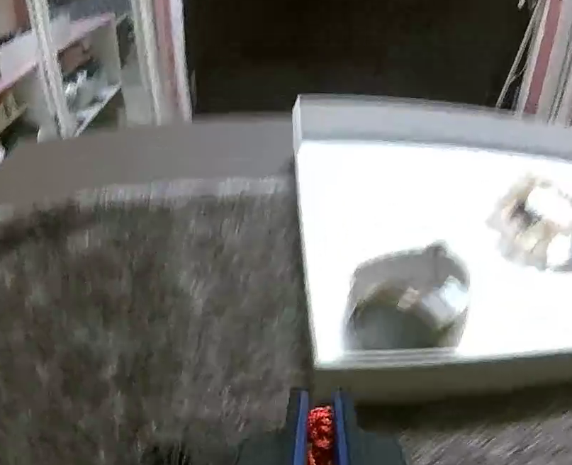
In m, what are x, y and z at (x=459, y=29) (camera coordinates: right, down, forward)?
(0.674, -0.846, 1.541)

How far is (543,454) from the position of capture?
147 millimetres

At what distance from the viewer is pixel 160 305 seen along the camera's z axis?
0.709ft

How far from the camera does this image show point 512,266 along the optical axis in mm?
238

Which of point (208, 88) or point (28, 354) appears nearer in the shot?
point (28, 354)

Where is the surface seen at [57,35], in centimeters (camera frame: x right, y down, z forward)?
(-85.2, -76.1, 135.8)

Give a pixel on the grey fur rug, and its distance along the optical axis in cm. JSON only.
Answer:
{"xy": [36, 338], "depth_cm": 19.8}

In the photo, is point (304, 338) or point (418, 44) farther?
point (418, 44)

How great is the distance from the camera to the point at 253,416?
16.8 cm

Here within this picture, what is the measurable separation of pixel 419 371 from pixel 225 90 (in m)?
1.751

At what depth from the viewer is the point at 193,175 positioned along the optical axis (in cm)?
31.9

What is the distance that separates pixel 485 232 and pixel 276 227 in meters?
0.134

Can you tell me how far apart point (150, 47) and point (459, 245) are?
4.398 ft

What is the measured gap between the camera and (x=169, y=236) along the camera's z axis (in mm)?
257

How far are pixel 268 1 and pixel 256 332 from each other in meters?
1.612

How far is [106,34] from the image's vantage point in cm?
188.3

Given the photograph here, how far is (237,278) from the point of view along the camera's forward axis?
0.755ft

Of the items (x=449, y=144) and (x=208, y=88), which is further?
(x=208, y=88)
